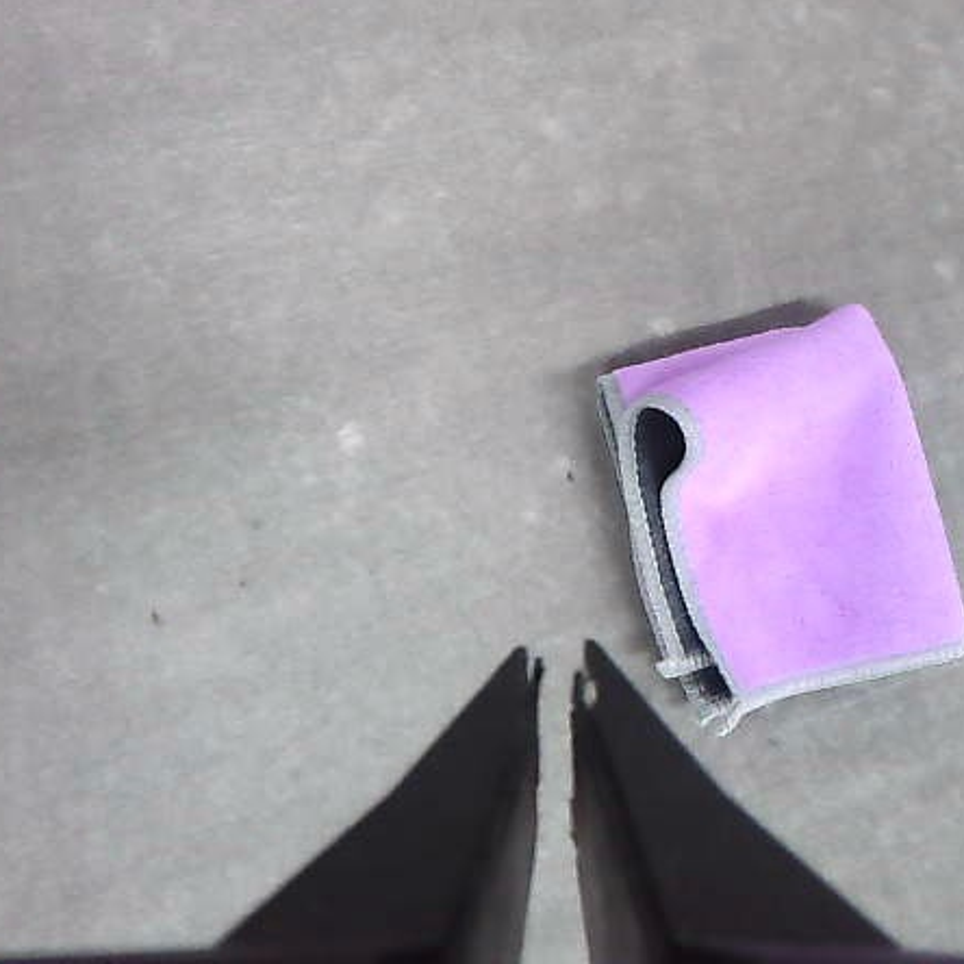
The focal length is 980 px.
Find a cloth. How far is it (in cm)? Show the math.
Location: (778, 496)
Edges: (730, 342), (826, 688)
Span in the image = sqrt((826 - 730)^2 + (688 - 342)^2) = 359 px
Physical span ≈ 13.3 cm
Depth = focal length * physical span / span in the image = 980 * 13.3 / 359 = 36.3 cm
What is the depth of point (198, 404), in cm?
34.0
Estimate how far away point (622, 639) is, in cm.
35.9
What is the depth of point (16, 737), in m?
0.310
